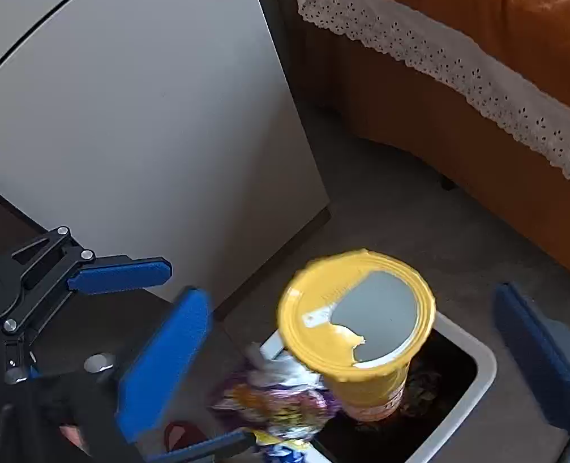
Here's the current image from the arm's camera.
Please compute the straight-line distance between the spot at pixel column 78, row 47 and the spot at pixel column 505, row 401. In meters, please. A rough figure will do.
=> 0.76 meters
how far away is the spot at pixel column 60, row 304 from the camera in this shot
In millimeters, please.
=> 149 millimeters
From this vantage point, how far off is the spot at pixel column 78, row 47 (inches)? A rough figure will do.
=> 9 inches
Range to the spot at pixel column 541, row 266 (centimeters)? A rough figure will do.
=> 54 centimeters
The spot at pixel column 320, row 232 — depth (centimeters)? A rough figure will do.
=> 72 centimeters
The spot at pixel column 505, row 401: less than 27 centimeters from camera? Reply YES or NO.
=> NO
